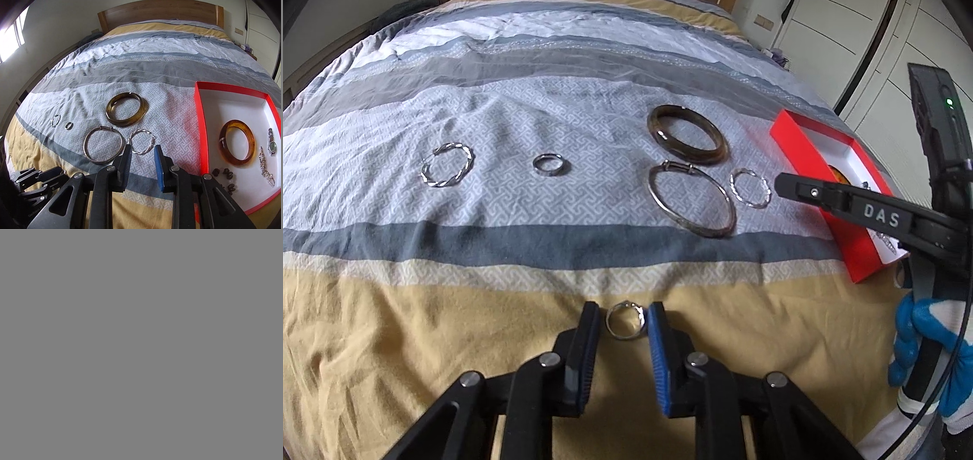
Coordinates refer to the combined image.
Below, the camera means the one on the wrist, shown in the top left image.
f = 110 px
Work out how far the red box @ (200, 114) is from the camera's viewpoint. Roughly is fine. about 5in
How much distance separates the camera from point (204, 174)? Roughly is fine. about 3in
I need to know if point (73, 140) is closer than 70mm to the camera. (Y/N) N
